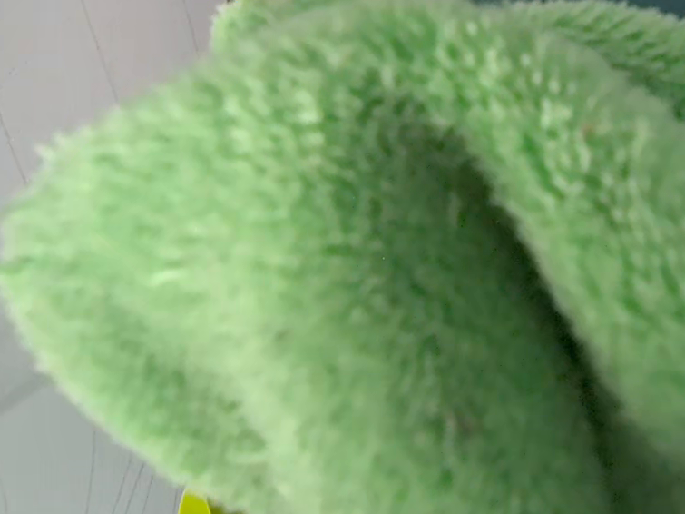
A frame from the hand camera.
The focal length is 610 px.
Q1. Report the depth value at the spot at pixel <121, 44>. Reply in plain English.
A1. It's 74.5 cm away.

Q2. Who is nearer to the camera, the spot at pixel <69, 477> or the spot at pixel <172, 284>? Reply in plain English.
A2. the spot at pixel <172, 284>

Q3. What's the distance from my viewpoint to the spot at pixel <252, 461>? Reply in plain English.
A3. The depth is 7.3 cm.

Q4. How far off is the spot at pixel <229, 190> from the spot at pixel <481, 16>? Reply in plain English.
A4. The distance is about 2.8 cm.

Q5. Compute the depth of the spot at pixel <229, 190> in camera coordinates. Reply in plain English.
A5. Depth: 6.2 cm.

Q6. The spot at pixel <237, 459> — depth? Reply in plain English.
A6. Roughly 7.4 cm from the viewpoint.

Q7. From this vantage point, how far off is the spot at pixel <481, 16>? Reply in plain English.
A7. About 5.7 cm from the camera.

